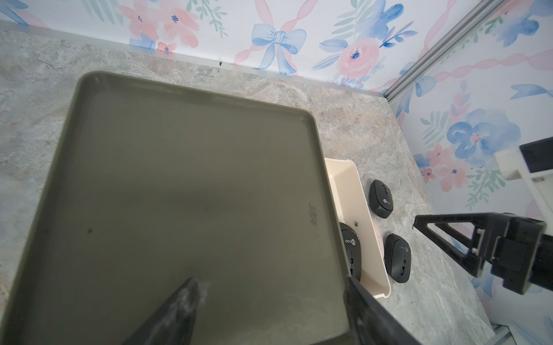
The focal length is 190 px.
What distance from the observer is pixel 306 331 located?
134mm

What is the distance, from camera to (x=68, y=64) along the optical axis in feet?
1.130

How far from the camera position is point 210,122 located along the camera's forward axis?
6.53 inches

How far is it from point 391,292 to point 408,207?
230mm

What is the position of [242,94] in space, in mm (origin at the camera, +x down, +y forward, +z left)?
(-182, 465, 72)

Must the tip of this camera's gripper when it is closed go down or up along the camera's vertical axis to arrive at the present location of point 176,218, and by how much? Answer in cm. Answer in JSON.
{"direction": "up", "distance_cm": 2.3}

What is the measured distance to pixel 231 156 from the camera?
0.528 feet

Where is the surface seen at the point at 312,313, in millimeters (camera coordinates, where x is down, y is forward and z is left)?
(94, 140, -29)

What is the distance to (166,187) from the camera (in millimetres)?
135

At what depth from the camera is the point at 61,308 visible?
98mm

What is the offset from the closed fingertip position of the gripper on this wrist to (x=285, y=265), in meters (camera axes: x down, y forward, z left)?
(0.013, 0.050, -0.010)

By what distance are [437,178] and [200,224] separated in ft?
2.513

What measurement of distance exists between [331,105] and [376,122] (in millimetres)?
175

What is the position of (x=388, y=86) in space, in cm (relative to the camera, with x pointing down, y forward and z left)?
(-31.1, 71.9, -43.2)

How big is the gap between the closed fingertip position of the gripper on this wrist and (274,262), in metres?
0.049

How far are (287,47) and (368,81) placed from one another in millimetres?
342

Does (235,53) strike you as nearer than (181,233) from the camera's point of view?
No

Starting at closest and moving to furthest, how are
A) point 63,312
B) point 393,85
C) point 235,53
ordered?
1. point 63,312
2. point 235,53
3. point 393,85

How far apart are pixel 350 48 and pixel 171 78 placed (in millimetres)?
483

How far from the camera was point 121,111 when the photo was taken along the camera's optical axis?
0.468ft

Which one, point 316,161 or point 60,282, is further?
point 316,161

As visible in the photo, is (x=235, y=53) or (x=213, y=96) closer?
(x=213, y=96)

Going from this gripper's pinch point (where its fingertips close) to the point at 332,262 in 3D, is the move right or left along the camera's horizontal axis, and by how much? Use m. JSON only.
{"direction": "right", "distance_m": 0.049}

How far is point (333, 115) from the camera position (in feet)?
1.840

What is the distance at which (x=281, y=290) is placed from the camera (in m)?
0.139

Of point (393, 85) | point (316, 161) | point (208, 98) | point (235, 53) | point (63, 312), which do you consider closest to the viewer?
point (63, 312)

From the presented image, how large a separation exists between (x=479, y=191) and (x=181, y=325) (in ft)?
2.515
